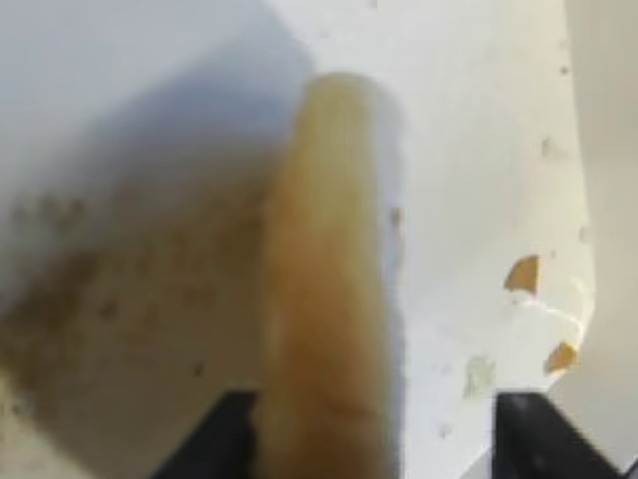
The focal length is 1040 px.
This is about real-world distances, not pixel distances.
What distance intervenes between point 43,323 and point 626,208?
132mm

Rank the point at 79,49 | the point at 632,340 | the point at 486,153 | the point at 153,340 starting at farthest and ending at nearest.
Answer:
the point at 632,340 > the point at 486,153 > the point at 153,340 > the point at 79,49

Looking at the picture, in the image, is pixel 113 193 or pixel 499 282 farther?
pixel 499 282

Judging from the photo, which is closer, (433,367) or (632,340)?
(433,367)

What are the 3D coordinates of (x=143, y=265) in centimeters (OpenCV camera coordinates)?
(-2.5, 0.4, 15.2)

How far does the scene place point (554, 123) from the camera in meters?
0.210

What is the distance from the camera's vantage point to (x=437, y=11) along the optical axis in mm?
176

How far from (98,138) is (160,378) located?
0.132ft

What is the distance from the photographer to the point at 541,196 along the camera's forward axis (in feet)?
0.705

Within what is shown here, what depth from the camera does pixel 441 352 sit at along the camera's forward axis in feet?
0.682

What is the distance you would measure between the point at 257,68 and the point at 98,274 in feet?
0.124

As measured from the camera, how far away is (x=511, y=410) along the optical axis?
109mm

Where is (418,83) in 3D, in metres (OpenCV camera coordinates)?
(0.017, -0.027, 0.179)

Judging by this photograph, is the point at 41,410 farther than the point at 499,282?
No

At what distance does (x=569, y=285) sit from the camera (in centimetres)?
23.3

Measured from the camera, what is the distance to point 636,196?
0.719 feet

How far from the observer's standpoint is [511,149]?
0.203 metres

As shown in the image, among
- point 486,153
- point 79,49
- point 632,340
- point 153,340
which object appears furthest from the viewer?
point 632,340

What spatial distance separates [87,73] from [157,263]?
0.031 m

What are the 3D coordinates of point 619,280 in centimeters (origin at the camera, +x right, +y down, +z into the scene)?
(6.9, 1.0, 23.6)

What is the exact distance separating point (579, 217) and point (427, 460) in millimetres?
63

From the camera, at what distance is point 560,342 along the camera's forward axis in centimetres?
23.9

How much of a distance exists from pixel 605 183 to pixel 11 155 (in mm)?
133
